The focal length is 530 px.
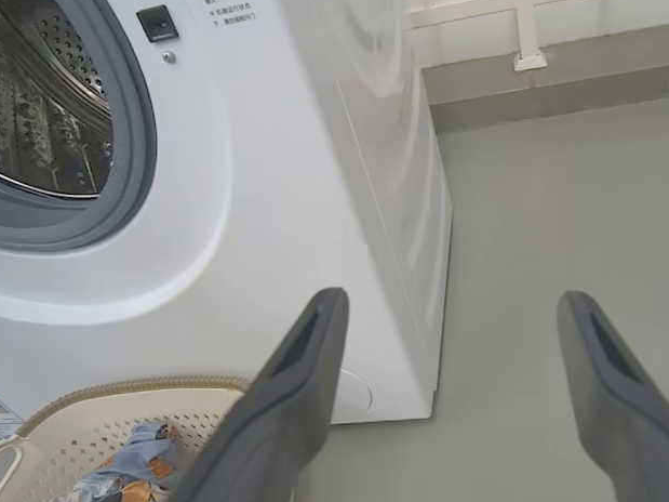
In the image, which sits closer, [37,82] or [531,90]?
[37,82]

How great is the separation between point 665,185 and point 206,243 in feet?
2.281

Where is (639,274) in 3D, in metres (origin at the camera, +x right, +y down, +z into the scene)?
(0.397, 0.033, 0.651)

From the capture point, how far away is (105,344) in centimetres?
59.0

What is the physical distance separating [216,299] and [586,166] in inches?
26.92

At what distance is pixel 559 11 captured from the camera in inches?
44.22

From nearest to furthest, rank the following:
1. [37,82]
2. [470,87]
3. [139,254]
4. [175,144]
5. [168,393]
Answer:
[175,144] < [139,254] < [168,393] < [37,82] < [470,87]

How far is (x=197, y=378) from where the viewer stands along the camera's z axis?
23.36 inches

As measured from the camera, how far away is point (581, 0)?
1.107 metres

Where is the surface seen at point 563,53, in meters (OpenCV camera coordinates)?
(0.514, -0.447, 1.127)

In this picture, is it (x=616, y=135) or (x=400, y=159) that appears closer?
(x=400, y=159)

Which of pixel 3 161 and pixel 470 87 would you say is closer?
pixel 3 161

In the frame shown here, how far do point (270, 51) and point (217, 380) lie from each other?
0.350 meters

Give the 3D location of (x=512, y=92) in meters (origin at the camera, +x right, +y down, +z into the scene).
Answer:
(0.363, -0.325, 1.046)

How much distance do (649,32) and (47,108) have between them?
45.50 inches

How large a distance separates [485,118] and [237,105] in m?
0.827

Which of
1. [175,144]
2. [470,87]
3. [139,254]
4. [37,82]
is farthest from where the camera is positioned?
[470,87]

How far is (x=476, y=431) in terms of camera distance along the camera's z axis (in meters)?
0.568

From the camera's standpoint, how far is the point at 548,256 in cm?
73.7

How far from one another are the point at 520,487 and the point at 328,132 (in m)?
0.379

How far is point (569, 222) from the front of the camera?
0.781 m

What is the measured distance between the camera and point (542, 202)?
33.07 inches

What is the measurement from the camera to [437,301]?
677 mm
